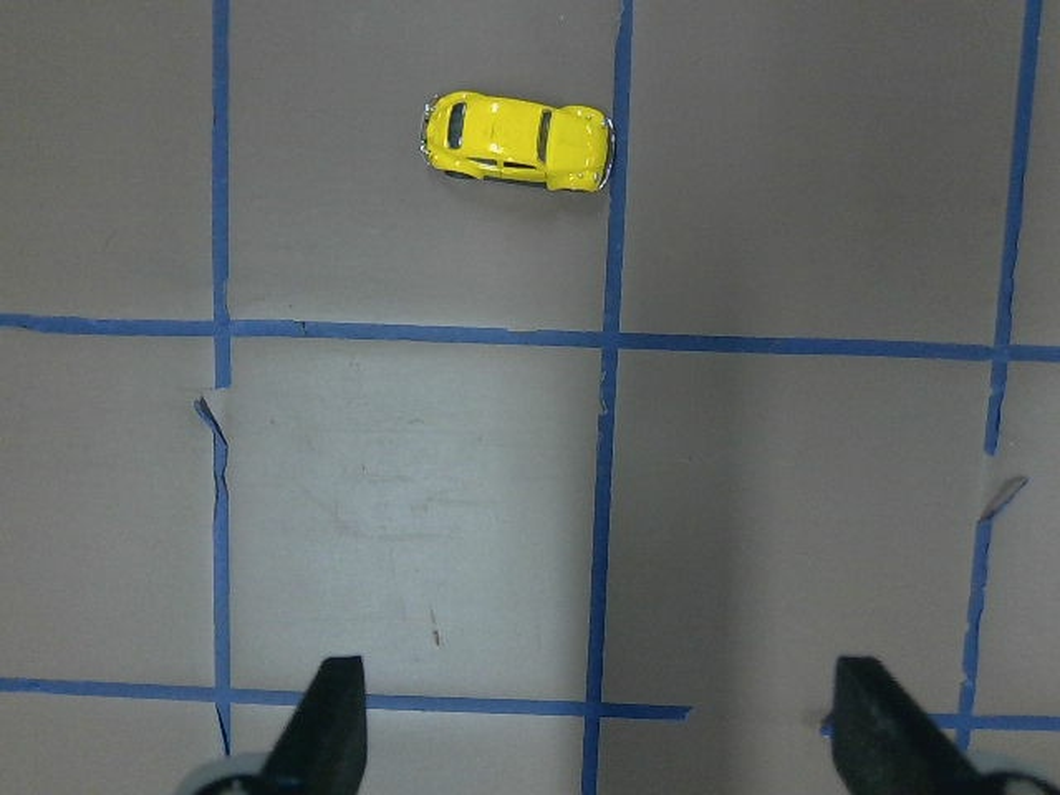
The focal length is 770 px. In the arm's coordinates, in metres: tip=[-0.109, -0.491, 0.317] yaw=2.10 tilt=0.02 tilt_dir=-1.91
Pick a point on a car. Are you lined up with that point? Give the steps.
Car: pixel (476, 136)
Going straight down, the gripper lands at: (561, 445)
Gap right in the picture ≈ -0.048 m
Gap up in the picture ≈ 0.182 m
Picture right, in the arm's axes = (cos(yaw), sin(yaw)) = (cos(2.10), sin(2.10)) = (-0.505, 0.863)
Picture up, in the arm's axes = (-sin(yaw), cos(yaw)) = (-0.863, -0.505)
Move = gap right × picture right + gap up × picture up = -0.048 × (-0.505, 0.863) + 0.182 × (-0.863, -0.505) = (-0.133, -0.133) m
Target = tip + move = (-0.109, -0.491) + (-0.133, -0.133) = (-0.242, -0.624) m
Distance to move = √((-0.133)² + (-0.133)²) = 0.188 m
Lined up (within 0.02 m)? 0.188 ≥ 0.02, so no
